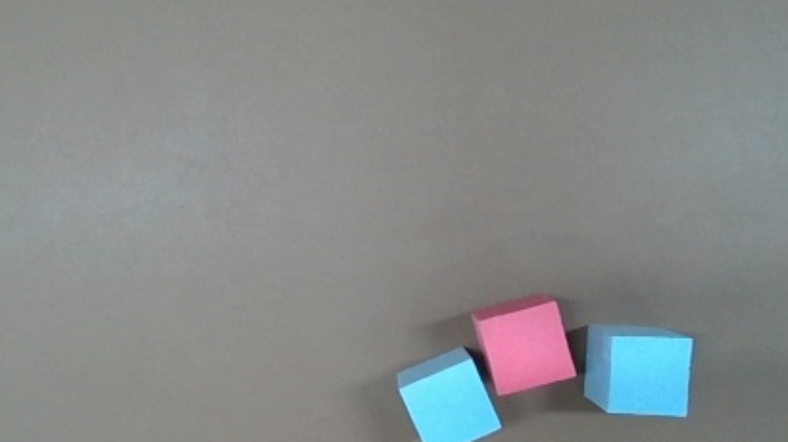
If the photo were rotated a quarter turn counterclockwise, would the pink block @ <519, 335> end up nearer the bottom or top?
top
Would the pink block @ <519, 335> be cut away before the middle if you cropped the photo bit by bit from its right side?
yes
